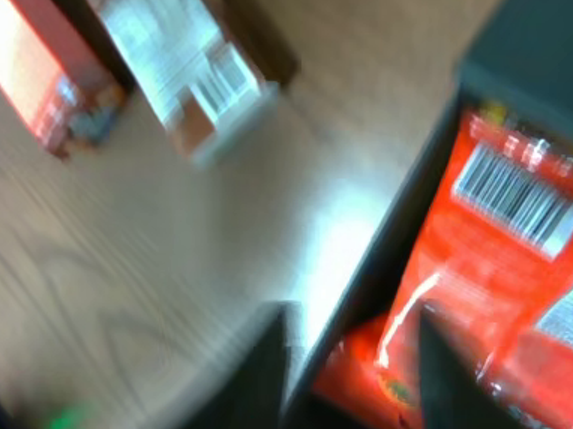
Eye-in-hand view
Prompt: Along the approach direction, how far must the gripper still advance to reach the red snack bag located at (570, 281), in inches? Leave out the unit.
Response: 2.6

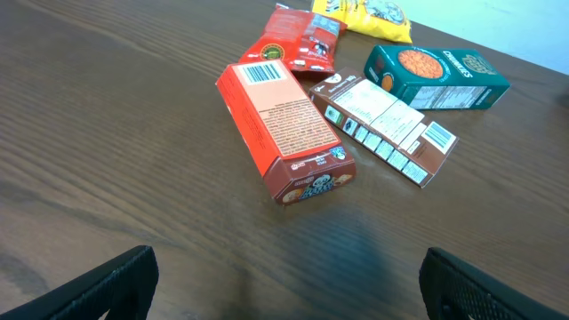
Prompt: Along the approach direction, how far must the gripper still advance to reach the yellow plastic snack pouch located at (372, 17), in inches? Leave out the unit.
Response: 16.3

